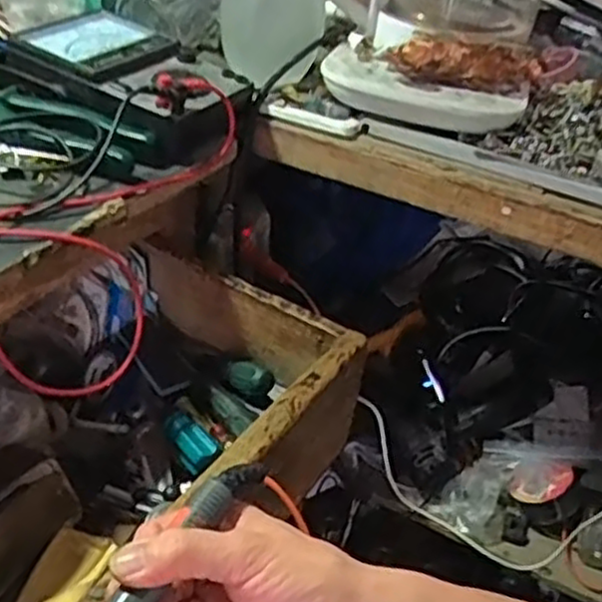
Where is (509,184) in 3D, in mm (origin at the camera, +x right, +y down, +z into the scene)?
(155, -86, 572)

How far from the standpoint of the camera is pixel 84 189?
1.744 feet

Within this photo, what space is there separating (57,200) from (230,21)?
24.9 centimetres

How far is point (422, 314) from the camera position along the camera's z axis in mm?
960

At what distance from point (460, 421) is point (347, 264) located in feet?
0.835

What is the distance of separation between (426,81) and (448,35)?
3.9 centimetres

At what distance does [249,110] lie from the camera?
62.7 cm

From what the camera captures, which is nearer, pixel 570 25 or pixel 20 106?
pixel 20 106

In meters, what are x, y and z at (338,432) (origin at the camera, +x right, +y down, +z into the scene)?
(0.028, 0.098, 0.562)

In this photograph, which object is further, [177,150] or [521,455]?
[521,455]

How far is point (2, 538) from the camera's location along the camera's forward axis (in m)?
0.461

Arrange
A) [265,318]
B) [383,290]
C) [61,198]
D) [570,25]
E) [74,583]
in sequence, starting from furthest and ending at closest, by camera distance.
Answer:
[383,290] > [570,25] > [265,318] > [61,198] > [74,583]

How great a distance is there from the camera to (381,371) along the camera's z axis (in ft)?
3.019

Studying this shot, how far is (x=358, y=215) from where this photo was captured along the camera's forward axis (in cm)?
91.5

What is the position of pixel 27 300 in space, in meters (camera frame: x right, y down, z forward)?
(-0.190, 0.000, 0.526)

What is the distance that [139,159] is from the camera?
55.6 centimetres

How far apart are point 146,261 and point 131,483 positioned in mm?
183

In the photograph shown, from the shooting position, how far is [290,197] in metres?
0.913

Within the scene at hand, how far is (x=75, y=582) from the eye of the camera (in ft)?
1.501

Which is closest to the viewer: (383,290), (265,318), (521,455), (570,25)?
(265,318)

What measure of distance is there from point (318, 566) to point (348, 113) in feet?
1.278

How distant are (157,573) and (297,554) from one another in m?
0.067

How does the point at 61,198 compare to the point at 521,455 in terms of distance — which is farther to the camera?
the point at 521,455
